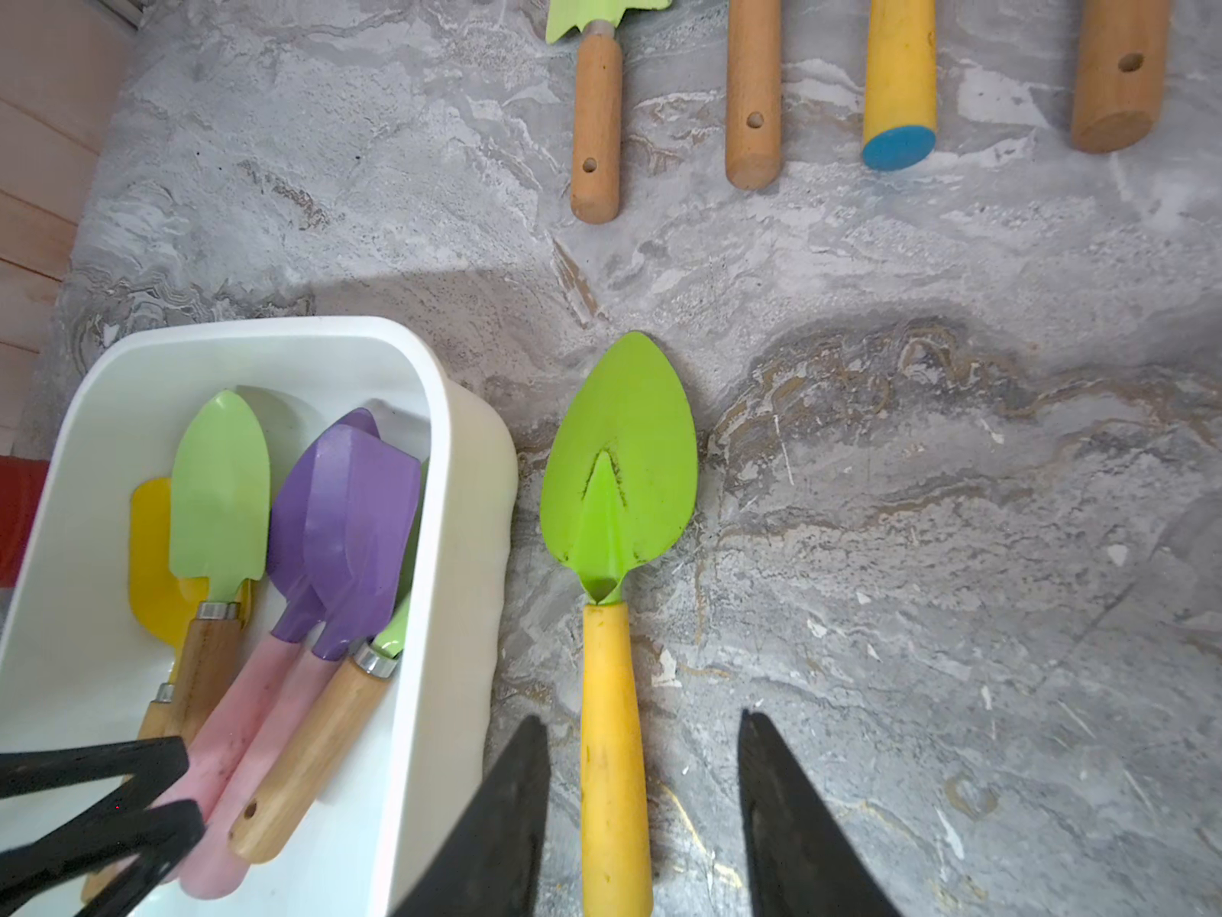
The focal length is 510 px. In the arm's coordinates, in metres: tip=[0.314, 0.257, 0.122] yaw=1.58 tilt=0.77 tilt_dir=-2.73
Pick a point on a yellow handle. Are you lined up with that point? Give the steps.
Yellow handle: at (614, 785)
Spot straight below the gripper: (755, 664)
Gap right in the image ~ -0.045 m
Gap up in the image ~ -0.036 m
Image right, in the arm's axes = (cos(yaw), sin(yaw)) = (cos(1.58), sin(1.58)) = (-0.009, 1.000)
Image up, in the arm's axes = (-sin(yaw), cos(yaw)) = (-1.000, -0.009)
Move = gap right * image right + gap up * image up = -0.045 * (-0.009, 1.000) + (-0.036) * (-1.000, -0.009) = (0.036, -0.045) m
Target = tip + move = (0.314, 0.257) + (0.036, -0.045) = (0.350, 0.212) m
Length of the move = sqrt(0.036**2 + (-0.045)**2) = 0.058 m
Lined up (within 0.02 m)? 0.058 >= 0.02, so no
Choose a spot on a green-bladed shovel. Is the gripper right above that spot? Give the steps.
Green-bladed shovel: at (619, 488)
Spot straight below the gripper: (755, 664)
Gap right in the image ~ -0.045 m
Gap up in the image ~ 0.061 m
Image right, in the arm's axes = (cos(yaw), sin(yaw)) = (cos(1.58), sin(1.58)) = (-0.009, 1.000)
Image up, in the arm's axes = (-sin(yaw), cos(yaw)) = (-1.000, -0.009)
Move = gap right * image right + gap up * image up = -0.045 * (-0.009, 1.000) + 0.061 * (-1.000, -0.009) = (-0.061, -0.046) m
Target = tip + move = (0.314, 0.257) + (-0.061, -0.046) = (0.253, 0.211) m
Length of the move = sqrt((-0.061)**2 + (-0.046)**2) = 0.076 m
Lined up (within 0.02 m)? 0.076 >= 0.02, so no
